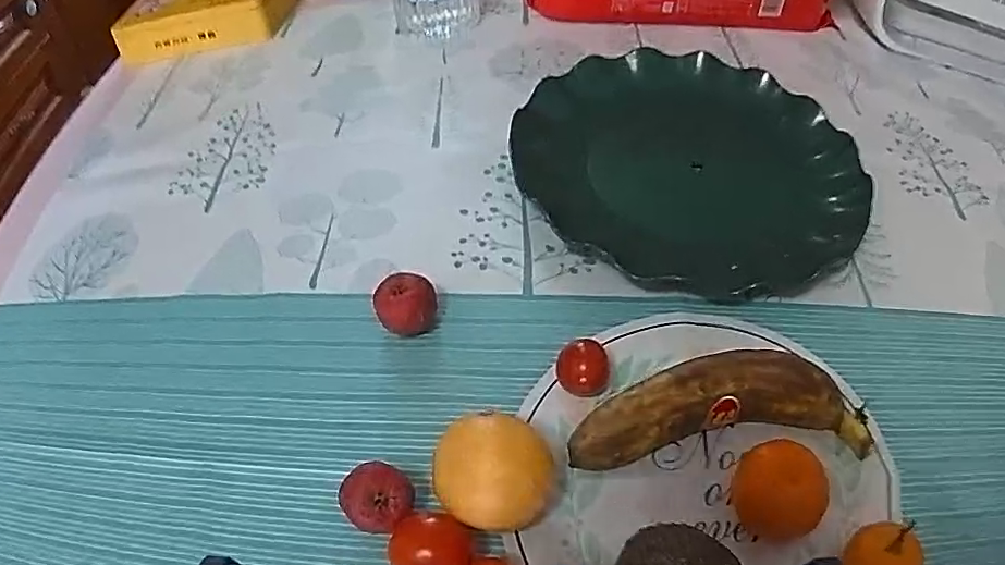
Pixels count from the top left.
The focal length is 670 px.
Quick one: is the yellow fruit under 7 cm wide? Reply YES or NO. YES
